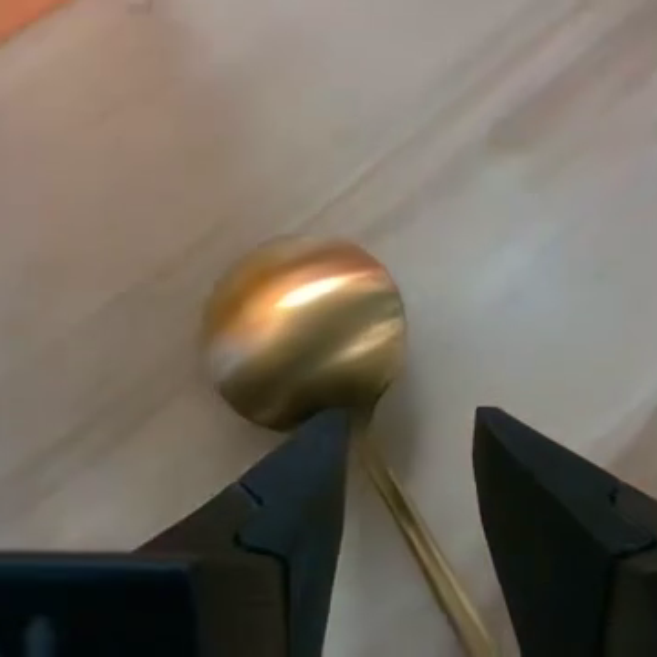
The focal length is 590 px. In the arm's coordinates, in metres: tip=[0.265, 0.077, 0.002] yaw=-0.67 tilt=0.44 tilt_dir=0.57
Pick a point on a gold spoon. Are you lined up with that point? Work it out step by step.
Gold spoon: pixel (305, 327)
Spot straight below the gripper: (400, 428)
Error right in the image ≈ -0.021 m
Error up in the image ≈ 0.020 m
Image right, in the arm's axes = (cos(yaw), sin(yaw)) = (cos(-0.67), sin(-0.67)) = (0.784, -0.621)
Image up, in the arm's axes = (-sin(yaw), cos(yaw)) = (0.621, 0.784)
Move = error right · image right + error up · image up = -0.021 · (0.784, -0.621) + 0.020 · (0.621, 0.784) = (-0.004, 0.029) m
Target = tip + move = (0.265, 0.077) + (-0.004, 0.029) = (0.261, 0.106) m
Distance to move = √((-0.004)² + 0.029²) = 0.029 m
Lined up (within 0.02 m)? 0.029 ≥ 0.02, so no
